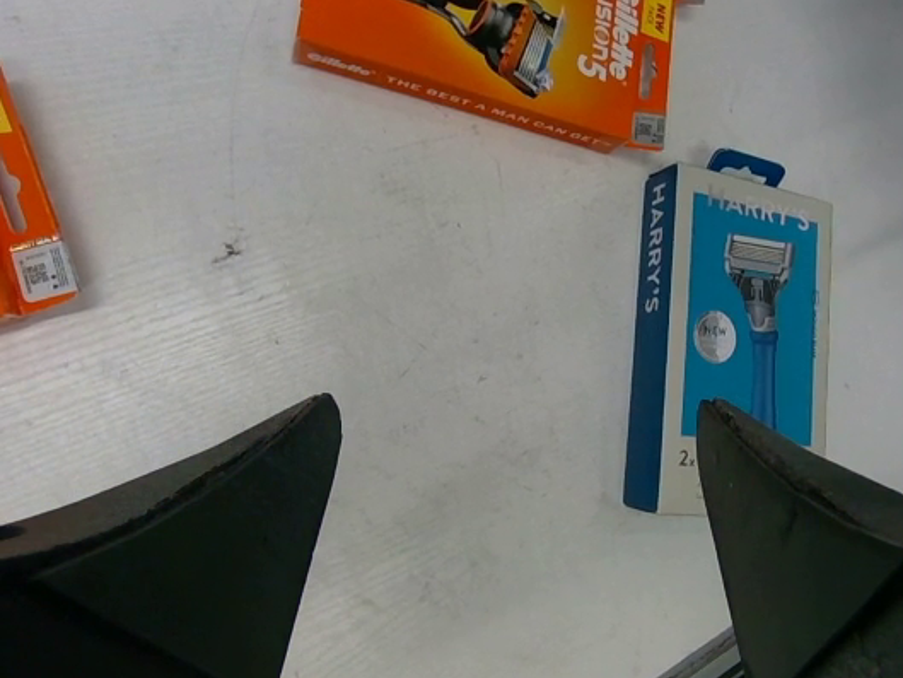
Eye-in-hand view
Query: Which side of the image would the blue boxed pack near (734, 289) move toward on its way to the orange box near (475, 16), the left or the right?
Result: left
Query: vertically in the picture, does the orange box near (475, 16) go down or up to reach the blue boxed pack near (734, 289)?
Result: down
